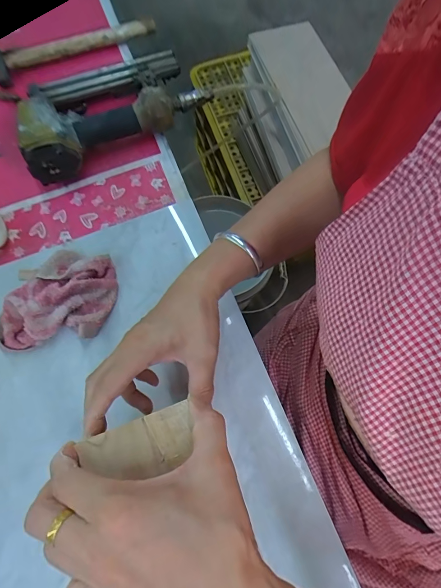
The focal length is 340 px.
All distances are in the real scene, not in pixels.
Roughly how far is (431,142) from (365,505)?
34.2cm

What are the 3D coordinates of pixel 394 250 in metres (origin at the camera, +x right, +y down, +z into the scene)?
(0.100, -0.025, 0.196)

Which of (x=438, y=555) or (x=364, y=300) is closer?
(x=364, y=300)

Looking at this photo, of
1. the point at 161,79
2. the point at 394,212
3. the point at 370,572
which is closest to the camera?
the point at 394,212

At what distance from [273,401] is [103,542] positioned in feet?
0.733

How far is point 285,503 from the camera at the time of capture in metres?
0.344

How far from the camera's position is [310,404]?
1.224ft

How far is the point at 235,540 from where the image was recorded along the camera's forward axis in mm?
181

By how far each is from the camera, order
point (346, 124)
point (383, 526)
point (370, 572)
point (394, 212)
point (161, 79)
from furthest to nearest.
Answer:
point (161, 79) > point (370, 572) > point (383, 526) > point (346, 124) > point (394, 212)

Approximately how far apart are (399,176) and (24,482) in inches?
17.04

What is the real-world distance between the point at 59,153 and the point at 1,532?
414 millimetres

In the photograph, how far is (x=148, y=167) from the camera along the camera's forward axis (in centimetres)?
46.9

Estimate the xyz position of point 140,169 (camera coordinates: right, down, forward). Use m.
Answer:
(-0.111, -0.171, 0.467)

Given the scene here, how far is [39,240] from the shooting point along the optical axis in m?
0.441

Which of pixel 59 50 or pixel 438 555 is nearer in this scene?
pixel 438 555

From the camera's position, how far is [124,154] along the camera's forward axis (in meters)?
0.454

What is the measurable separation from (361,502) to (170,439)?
0.237 meters

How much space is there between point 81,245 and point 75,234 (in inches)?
1.45

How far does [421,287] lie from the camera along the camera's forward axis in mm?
183

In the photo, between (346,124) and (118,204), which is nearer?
(346,124)

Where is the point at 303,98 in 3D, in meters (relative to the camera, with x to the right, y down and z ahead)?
(0.149, -0.351, 0.614)

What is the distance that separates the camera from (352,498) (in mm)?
352

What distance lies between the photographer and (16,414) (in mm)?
371
